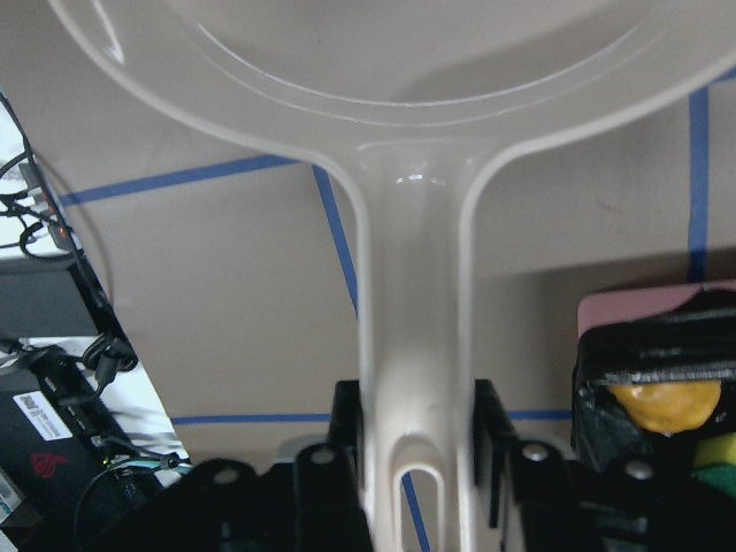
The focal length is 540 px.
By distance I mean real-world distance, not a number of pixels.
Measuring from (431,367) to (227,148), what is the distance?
295 millimetres

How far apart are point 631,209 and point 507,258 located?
0.085 m

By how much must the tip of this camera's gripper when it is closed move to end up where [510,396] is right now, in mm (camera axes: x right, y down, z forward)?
(96, 60, 278)

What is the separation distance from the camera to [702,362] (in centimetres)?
28.1

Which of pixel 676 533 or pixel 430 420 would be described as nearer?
pixel 676 533

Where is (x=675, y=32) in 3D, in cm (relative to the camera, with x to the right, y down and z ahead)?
(9.3, -7.5, 16.6)

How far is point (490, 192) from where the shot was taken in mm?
360

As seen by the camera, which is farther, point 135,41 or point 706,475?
point 706,475

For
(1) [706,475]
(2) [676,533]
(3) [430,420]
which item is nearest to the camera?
(2) [676,533]

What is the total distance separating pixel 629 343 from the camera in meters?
0.303

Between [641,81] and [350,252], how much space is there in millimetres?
268

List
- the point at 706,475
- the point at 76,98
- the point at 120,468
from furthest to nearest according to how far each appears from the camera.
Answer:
the point at 120,468 > the point at 76,98 > the point at 706,475

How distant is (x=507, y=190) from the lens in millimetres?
356

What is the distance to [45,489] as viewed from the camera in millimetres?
698

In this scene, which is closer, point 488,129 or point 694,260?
point 488,129

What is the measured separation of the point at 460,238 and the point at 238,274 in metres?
0.324

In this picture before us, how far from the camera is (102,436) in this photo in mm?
664

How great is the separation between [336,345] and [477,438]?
323 mm

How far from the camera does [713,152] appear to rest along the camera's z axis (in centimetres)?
31.8

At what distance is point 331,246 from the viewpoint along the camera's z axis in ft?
1.337

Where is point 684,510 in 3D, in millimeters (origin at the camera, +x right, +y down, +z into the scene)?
(52, 40, 91)

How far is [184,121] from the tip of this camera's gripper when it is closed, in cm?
10.9

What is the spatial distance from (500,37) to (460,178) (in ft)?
0.273

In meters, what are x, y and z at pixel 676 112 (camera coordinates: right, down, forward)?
(0.174, -0.095, 0.312)

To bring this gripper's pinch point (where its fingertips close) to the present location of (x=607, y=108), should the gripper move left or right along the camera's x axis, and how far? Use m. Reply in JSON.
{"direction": "right", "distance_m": 0.056}

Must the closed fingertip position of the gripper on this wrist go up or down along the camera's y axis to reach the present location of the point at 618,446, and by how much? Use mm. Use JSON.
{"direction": "down", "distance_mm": 58}

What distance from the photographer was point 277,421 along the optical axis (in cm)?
51.5
